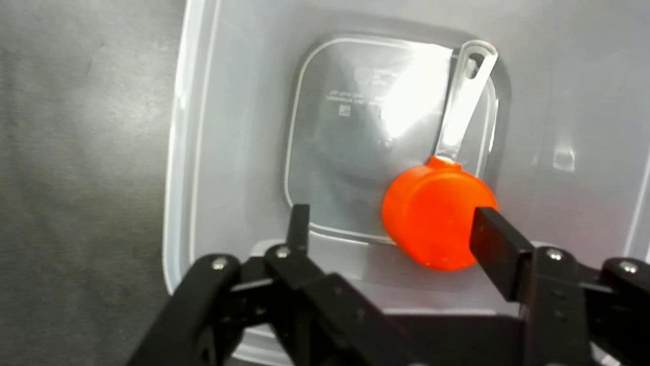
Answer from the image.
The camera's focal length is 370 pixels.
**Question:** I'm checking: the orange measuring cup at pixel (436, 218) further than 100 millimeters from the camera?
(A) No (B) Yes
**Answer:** (B)

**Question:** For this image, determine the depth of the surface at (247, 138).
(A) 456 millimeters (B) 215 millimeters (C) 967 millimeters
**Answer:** (B)

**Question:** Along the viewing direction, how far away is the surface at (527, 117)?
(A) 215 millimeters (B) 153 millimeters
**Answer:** (A)

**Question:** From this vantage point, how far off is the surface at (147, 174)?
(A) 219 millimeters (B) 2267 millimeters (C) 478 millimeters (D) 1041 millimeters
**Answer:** (A)

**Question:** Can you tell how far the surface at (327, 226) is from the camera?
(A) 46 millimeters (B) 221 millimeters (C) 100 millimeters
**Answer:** (B)

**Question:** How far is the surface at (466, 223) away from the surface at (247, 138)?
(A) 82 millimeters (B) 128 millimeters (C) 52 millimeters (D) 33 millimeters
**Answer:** (B)

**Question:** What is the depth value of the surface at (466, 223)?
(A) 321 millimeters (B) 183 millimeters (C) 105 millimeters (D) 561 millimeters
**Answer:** (B)

